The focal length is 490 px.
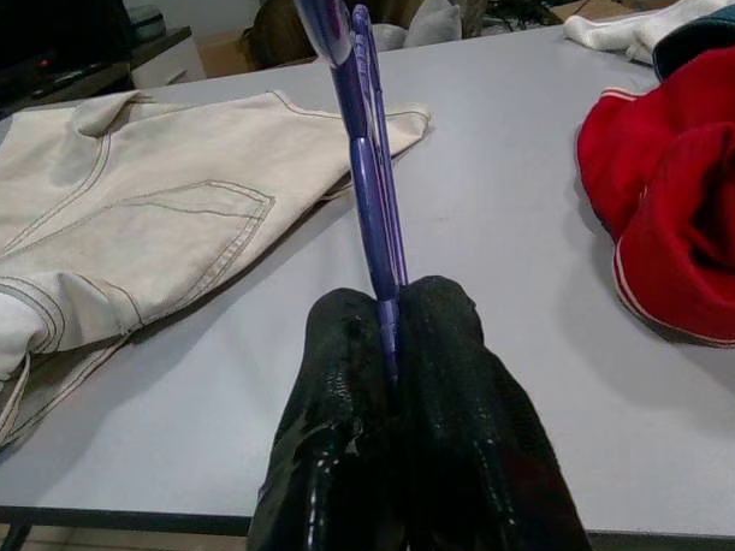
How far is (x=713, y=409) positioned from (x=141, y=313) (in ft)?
0.87

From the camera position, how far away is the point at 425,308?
82 millimetres

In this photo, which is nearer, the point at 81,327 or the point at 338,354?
the point at 338,354

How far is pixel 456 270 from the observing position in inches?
10.86

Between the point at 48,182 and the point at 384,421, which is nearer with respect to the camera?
the point at 384,421

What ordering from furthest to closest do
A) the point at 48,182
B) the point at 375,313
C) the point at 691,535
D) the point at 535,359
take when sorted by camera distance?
the point at 48,182 → the point at 535,359 → the point at 691,535 → the point at 375,313

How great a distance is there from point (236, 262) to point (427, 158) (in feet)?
0.61

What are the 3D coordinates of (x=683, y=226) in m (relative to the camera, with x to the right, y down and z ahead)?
(0.134, -0.021, 0.206)

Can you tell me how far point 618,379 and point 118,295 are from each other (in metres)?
0.24

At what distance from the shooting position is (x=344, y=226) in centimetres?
32.9

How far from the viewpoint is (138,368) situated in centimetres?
24.5

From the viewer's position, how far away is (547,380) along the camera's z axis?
0.683 feet

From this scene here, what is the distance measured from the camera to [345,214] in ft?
1.12

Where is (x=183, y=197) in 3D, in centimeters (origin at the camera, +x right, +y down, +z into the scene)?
(-13.4, -5.6, 35.1)

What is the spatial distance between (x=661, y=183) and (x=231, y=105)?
1.419 feet

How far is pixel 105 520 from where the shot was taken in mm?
193

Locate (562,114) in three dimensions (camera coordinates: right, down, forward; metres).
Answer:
(0.171, -0.141, 0.426)

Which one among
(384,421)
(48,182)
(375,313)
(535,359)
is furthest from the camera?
(48,182)

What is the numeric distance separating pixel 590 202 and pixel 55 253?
0.34 meters

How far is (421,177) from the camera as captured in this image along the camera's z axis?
371 mm

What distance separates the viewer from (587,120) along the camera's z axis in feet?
1.18

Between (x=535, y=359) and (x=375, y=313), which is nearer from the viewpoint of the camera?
(x=375, y=313)

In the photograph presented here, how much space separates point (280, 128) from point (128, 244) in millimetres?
199
